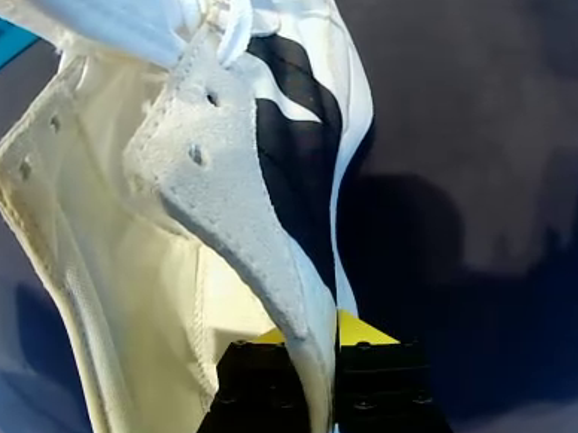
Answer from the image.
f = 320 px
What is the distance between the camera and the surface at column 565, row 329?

approximately 13.5 centimetres

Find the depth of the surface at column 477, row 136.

approximately 15.5 centimetres

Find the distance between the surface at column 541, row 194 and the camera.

approximately 14.4 centimetres

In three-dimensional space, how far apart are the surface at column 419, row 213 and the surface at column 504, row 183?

approximately 5.7 centimetres

